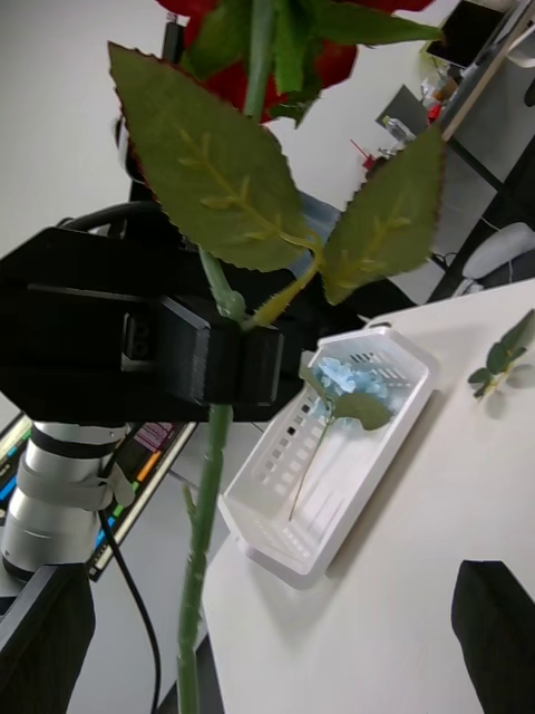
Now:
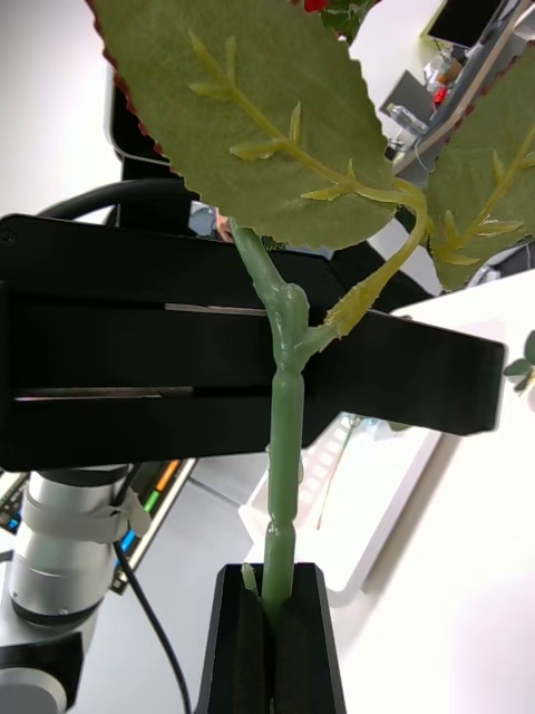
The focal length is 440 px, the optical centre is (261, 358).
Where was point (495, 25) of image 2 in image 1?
[490, 47]
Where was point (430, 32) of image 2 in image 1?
[429, 49]
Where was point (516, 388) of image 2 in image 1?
[476, 394]
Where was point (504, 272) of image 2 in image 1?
[487, 285]
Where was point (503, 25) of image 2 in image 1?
[497, 48]
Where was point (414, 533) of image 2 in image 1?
[377, 524]
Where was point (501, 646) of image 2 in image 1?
[442, 621]
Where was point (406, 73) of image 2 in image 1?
[403, 87]
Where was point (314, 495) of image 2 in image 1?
[289, 488]
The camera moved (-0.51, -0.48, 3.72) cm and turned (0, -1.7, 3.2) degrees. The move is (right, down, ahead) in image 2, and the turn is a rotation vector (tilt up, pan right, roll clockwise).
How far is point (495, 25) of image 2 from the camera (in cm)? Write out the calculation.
Same point in image 1: (490, 47)
Lens distortion: small
Without the rotation = (490, 47) rotated by (0, 1.7, -3.2) degrees = (489, 29)
Shift in x = 489 - 495 = -6 px, too small to triangulate
Estimated depth ≈ 184.6 cm
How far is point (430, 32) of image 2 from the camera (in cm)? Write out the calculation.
Same point in image 1: (429, 49)
Lens distortion: small
Without the rotation = (429, 49) rotated by (0, 1.7, -3.2) degrees = (426, 36)
Shift in x = 426 - 430 = -4 px, too small to triangulate
Estimated depth ≈ 206.5 cm
